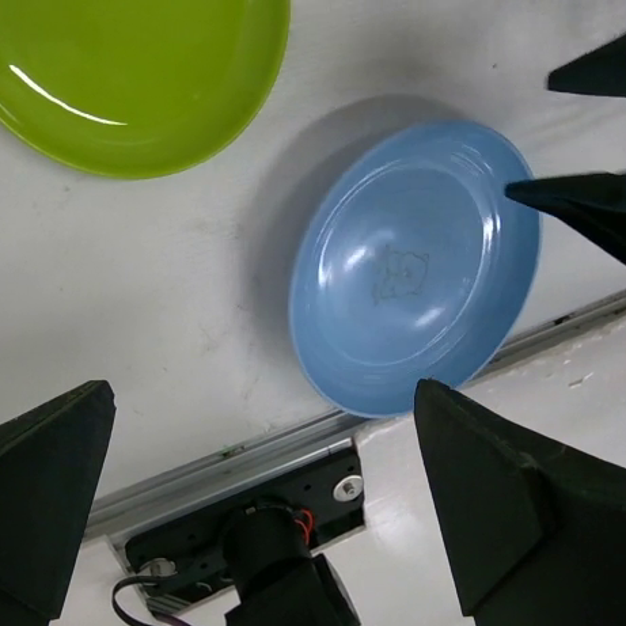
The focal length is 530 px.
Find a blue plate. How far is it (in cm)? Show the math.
Location: (417, 261)
Edges: (332, 401), (499, 134)
Size in the image = √((499 − 332)² + (401 − 134)²) = 315 px
Real size ≈ 19.7 cm
Depth = focal length × real size ÷ size in the image = 530 × 19.7 ÷ 315 = 33.1 cm
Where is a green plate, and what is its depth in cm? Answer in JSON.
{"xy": [133, 88], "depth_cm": 24.9}
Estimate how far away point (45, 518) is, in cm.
10.7
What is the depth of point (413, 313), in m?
0.384
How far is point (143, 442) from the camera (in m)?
0.360
